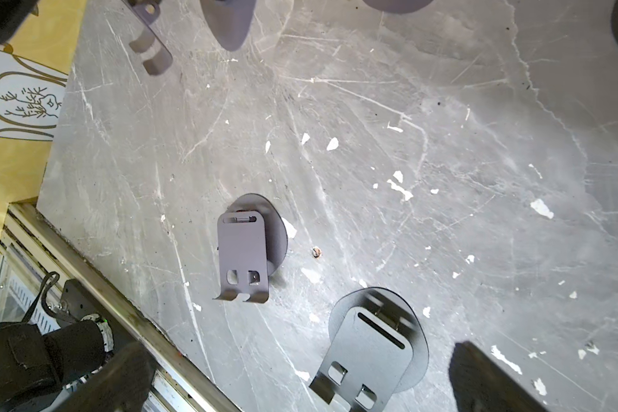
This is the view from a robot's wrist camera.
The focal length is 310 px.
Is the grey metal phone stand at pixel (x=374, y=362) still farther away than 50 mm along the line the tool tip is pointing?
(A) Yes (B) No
(A) Yes
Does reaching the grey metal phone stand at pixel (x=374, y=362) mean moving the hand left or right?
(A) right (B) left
(A) right
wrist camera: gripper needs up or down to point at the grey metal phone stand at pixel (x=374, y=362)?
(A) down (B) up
(A) down
